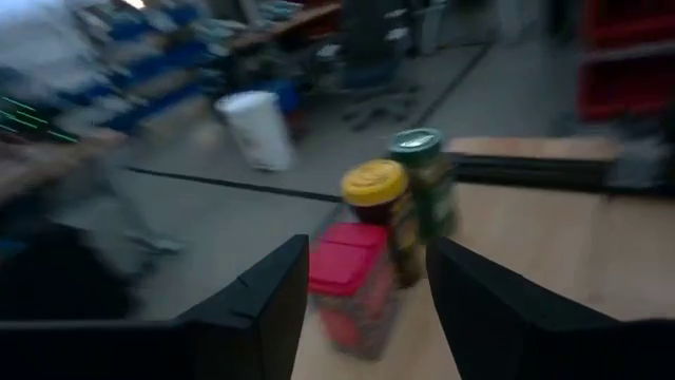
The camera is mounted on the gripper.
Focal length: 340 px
Given the location of the green lid located at (416,143), what camera-frame translation (left/right, up/down, forward/back) would bring the jar located at (375,193) to it? Measure in m.
0.038 metres to the right, 0.043 metres up and 0.036 metres forward
Is the green lid located at (416,143) more than 0.07 metres wide? Answer yes or no.
No
